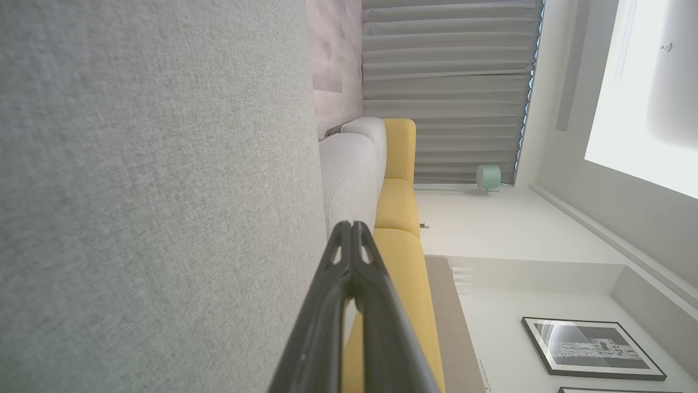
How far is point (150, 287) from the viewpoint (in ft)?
0.396

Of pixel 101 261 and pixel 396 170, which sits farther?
pixel 396 170

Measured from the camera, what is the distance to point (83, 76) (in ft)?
0.299

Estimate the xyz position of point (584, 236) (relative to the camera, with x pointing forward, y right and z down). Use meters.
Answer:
(2.165, 1.969, 0.232)

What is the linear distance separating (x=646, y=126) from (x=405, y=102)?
2284 millimetres

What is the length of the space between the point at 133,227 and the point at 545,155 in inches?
156.11

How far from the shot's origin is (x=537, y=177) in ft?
10.775

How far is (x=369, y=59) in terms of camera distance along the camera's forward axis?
3.299 metres

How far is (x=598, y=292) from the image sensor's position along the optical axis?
1.867 m

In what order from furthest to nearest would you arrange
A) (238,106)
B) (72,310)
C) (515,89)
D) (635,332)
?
1. (515,89)
2. (635,332)
3. (238,106)
4. (72,310)

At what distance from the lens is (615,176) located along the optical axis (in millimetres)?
2161

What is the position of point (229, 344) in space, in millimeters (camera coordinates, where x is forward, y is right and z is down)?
(175, -80, 91)

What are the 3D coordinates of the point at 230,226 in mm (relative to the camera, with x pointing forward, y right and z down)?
(173, -77, 11)

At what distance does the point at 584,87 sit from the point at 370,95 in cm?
226.3

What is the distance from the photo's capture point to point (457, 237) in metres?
2.282

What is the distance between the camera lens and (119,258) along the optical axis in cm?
10.7

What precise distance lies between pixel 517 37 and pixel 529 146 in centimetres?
125.4

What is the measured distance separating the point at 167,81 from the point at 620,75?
10.526ft

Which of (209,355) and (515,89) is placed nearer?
(209,355)

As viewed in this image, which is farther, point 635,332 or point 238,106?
point 635,332

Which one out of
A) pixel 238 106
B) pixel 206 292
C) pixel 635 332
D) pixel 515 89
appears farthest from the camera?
pixel 515 89

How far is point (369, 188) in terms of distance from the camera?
119.5 centimetres

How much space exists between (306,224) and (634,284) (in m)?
2.413
